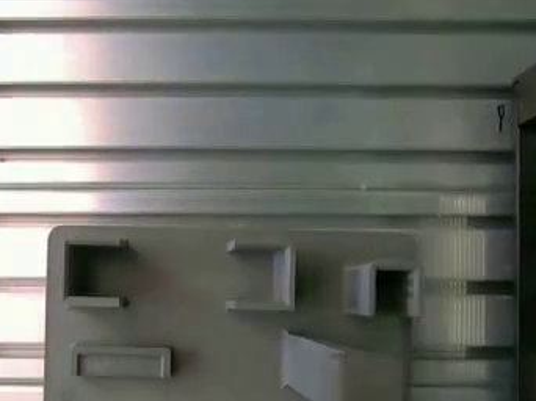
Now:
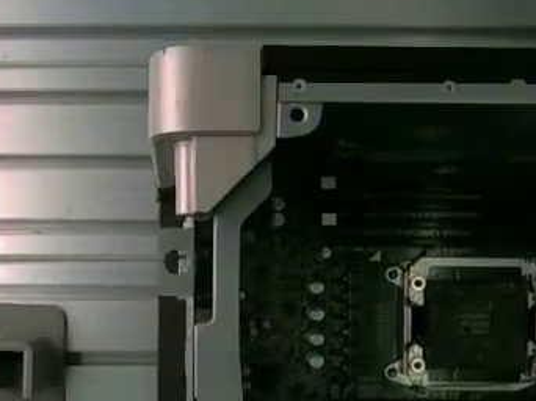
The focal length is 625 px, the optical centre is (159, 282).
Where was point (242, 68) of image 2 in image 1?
out of view
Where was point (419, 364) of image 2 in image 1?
out of view
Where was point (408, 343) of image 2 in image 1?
out of view
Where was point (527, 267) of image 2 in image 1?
out of view
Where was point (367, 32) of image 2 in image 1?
out of view
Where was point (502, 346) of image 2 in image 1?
out of view
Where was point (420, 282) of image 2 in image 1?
out of view
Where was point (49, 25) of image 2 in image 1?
out of view
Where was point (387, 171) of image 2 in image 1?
out of view
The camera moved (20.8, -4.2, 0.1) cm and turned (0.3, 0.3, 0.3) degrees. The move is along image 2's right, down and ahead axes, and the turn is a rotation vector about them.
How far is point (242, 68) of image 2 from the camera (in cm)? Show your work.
Same point in image 1: out of view, so can't triangulate
Depth ≈ 20.6 cm
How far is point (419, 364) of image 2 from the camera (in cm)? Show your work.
Same point in image 1: out of view, so can't triangulate
Depth ≈ 35.1 cm
